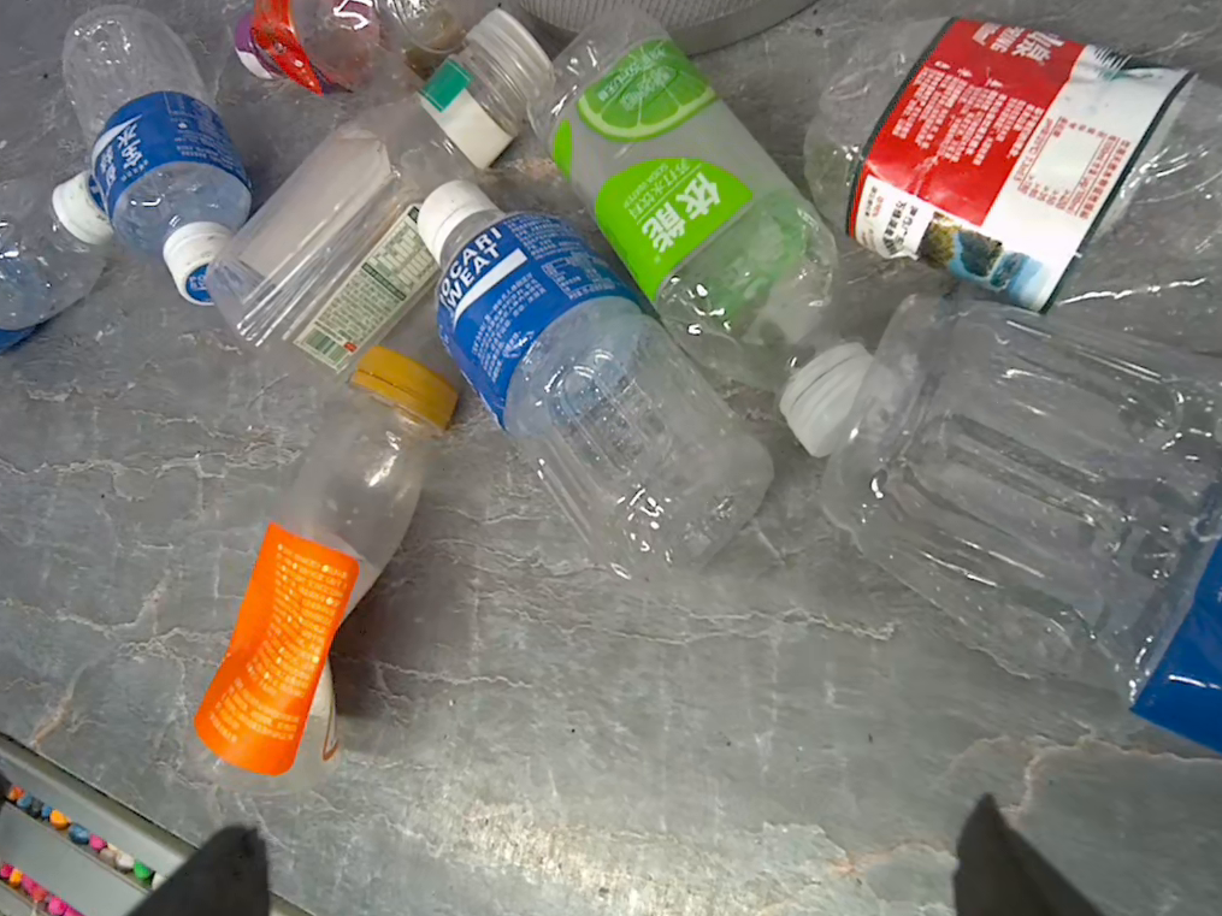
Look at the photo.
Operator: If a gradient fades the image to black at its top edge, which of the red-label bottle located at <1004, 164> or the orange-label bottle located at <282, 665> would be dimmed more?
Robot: The red-label bottle.
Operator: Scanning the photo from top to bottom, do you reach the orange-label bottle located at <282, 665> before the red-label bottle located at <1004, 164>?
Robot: No.
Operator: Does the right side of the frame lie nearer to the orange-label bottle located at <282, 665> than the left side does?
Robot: No.
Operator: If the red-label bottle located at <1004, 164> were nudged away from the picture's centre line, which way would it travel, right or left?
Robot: Right.
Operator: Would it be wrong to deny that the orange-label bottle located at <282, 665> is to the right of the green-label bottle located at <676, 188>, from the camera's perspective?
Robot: No.
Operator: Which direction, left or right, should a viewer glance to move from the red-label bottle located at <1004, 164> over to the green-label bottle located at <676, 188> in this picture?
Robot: Left.
